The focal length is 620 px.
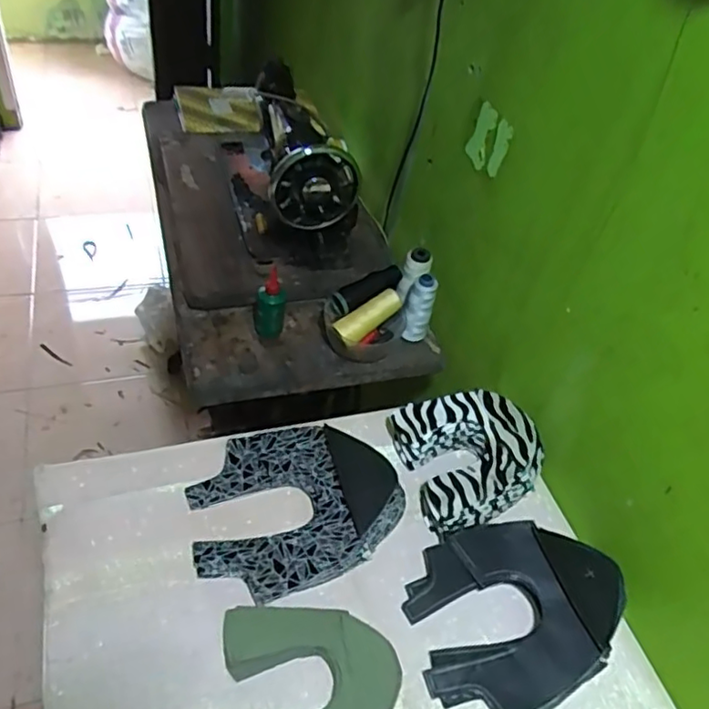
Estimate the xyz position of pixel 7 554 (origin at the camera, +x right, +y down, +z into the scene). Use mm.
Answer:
(-766, 442, 1352)

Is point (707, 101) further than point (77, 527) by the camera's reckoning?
No

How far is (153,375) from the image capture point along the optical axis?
1761mm

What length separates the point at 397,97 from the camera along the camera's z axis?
1.15m

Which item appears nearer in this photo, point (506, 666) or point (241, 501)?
point (506, 666)

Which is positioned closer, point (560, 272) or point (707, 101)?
point (707, 101)

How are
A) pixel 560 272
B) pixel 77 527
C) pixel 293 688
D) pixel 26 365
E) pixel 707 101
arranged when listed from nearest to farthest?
pixel 707 101, pixel 293 688, pixel 77 527, pixel 560 272, pixel 26 365

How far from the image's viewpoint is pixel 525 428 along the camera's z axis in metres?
0.78

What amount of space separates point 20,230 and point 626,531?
2.14 meters

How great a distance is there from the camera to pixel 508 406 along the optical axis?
79.9cm

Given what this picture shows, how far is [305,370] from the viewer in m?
0.93

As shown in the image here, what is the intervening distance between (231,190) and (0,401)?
0.96 meters

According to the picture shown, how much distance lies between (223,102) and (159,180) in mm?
288

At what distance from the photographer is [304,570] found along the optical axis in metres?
0.67

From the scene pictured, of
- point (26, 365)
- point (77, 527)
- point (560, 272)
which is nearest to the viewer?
point (77, 527)

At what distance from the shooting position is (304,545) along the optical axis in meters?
0.68

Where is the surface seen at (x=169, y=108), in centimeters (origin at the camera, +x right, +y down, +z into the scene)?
(-40.2, -53.3, 132.7)

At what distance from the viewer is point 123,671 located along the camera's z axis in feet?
1.95

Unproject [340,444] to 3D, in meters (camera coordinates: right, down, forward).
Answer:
(-0.017, 0.109, 0.753)

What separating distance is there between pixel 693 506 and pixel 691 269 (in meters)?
0.23

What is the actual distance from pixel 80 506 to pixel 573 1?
763 mm

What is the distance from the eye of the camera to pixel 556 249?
0.76 meters

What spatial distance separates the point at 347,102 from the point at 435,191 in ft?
1.35
